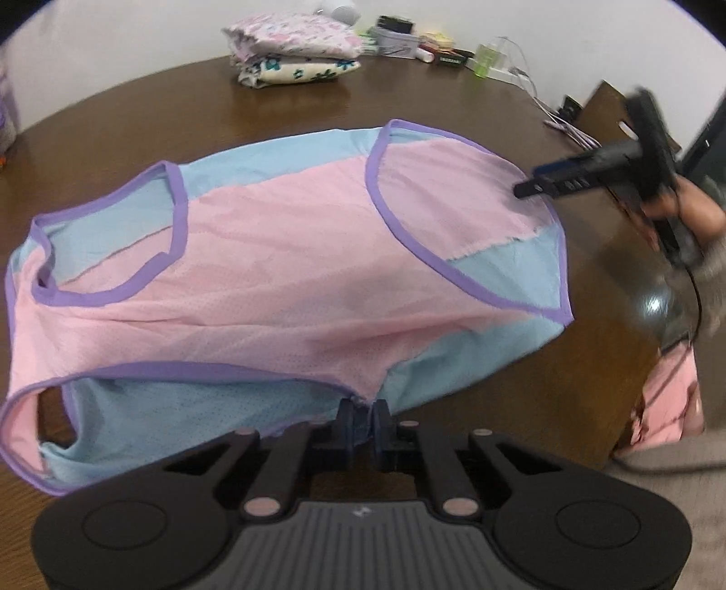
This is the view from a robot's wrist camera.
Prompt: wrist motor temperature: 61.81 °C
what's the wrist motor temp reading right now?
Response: The wrist motor is reading 61.81 °C.

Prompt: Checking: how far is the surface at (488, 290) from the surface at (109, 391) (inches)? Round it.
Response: About 11 inches, straight-line.

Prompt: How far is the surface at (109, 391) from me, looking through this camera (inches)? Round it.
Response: Roughly 6 inches.

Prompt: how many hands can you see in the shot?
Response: Just one

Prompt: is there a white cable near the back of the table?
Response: Yes, there is

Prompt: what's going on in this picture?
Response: A black gripper is at the edge of a pink and light blue garment with purple trim spread on a shiny brown table, while a person at the right holds another black gripper device and folded fabric and small items sit at the back.

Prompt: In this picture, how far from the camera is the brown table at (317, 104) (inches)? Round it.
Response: Close to 14 inches.

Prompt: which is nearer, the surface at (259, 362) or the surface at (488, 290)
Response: The surface at (259, 362) sits closer.

